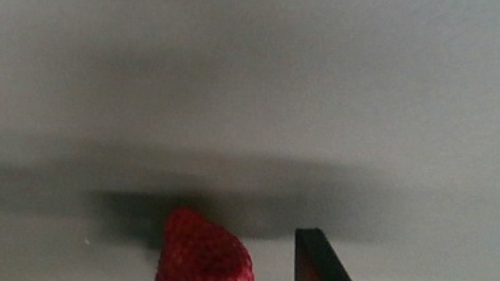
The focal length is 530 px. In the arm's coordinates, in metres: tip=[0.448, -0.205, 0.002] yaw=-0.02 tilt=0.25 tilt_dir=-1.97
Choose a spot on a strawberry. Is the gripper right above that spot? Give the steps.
Strawberry: pixel (206, 268)
Going straight down, the gripper lands at: (146, 249)
Offset right in the picture ≈ 0.021 m
Offset up in the picture ≈ 0.012 m (as if seen from straight overhead; perspective puts the point's pixel below the landing spot)
Picture right, in the arm's axes = (cos(yaw), sin(yaw)) = (cos(-0.02), sin(-0.02)) = (1.000, -0.020)
Picture up, in the arm's axes = (-sin(yaw), cos(yaw)) = (0.020, 1.000)
Move = offset right · picture right + offset up · picture up = 0.021 · (1.000, -0.020) + 0.012 · (0.020, 1.000) = (0.021, 0.012) m
Target = tip + move = (0.448, -0.205) + (0.021, 0.012) = (0.469, -0.193) m
Distance to move = √(0.021² + 0.012²) = 0.024 m
Lined up (within 0.02 m)? 0.024 ≥ 0.02, so no
